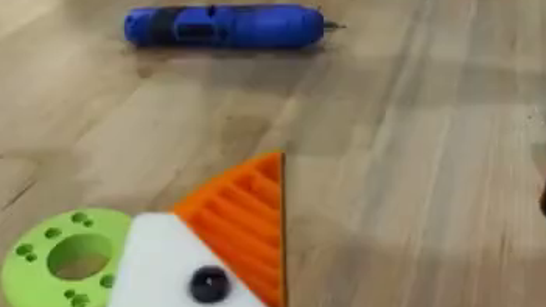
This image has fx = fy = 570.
Estimate the distance that separates point (423,86) and point (319,123).
Options: 129 mm | 517 mm | 259 mm
129 mm
Camera-to-point (423,86) range?
Options: 325 mm | 560 mm
560 mm
Depth difference? point (168,52) vs. point (21,114).
Options: 164 mm | 274 mm | 99 mm | 59 mm
99 mm
Quick one: point (209,30) or point (350,267), which is farther out from the camera?
Options: point (209,30) | point (350,267)
point (209,30)
What's the z-distance of point (223,217) from the camera?
Options: 162 mm | 35 mm | 347 mm | 76 mm
162 mm
How far is point (319,123) from where the picture was taken?
Options: 502 mm | 832 mm
502 mm
In the actual world, point (168,52) is how far from point (223,217)?
Options: 462 mm | 674 mm
462 mm
Now find how far point (21,114) is from point (209,30).
Options: 198 mm | 423 mm
198 mm
